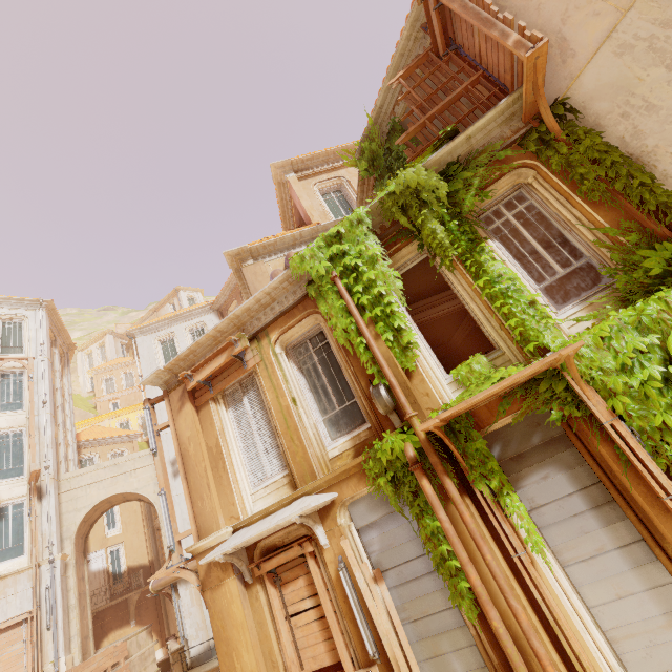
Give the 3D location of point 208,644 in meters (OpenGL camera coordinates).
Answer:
(-6.29, -15.19, -16.56)

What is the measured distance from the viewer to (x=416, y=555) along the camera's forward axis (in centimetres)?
607

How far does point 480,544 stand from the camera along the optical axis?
16.4ft

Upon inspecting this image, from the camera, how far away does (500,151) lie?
6664 mm

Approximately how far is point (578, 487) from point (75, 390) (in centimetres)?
5630

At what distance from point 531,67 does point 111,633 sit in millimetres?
35868

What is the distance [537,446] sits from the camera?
5629 millimetres

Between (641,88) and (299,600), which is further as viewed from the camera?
(299,600)

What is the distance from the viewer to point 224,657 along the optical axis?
6.71m

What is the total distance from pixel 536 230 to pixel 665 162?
5260mm

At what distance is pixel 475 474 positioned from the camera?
216 inches

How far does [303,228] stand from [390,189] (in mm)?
6054

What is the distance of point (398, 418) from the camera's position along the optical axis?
6.17m

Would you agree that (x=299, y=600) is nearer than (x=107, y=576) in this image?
Yes

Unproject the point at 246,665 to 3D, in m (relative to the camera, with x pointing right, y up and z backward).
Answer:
(-1.73, -6.34, -6.47)

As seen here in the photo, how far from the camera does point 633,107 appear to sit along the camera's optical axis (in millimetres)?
5410

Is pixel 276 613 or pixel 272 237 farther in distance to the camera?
pixel 272 237

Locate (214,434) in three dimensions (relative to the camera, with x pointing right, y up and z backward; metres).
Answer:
(-3.10, -2.51, -8.59)

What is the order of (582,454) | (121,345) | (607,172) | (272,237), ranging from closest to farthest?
(582,454), (607,172), (272,237), (121,345)

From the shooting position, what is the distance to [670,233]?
5.15 metres

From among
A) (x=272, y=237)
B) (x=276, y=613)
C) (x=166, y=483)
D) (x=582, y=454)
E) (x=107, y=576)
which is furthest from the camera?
(x=107, y=576)

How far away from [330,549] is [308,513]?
82 centimetres

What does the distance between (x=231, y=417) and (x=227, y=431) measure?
14.0 inches
